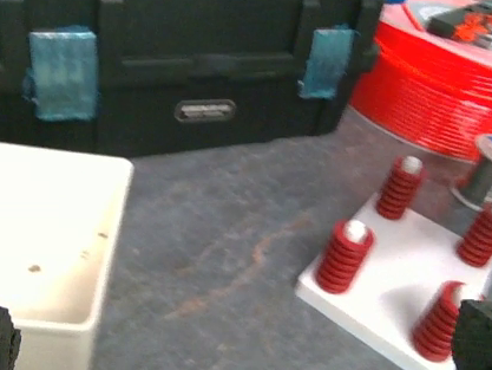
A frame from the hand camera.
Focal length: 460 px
> Seen from the camera, which is farther off, the large red spring at [351, 242] or the white base plate at [411, 258]? Reply in plain English.
Of the two, the large red spring at [351, 242] and the white base plate at [411, 258], the farther is the white base plate.
> How far do you reckon the large red spring at [351, 242] is from the white base plate at [411, 258]? Reply in plain English.
The estimated distance from the white base plate at [411, 258] to the large red spring at [351, 242] is 10.4 centimeters.
> Would you mind estimating how wide the large red spring at [351, 242] is? Reply in plain English.
The true width of the large red spring at [351, 242] is 2.8 centimeters.
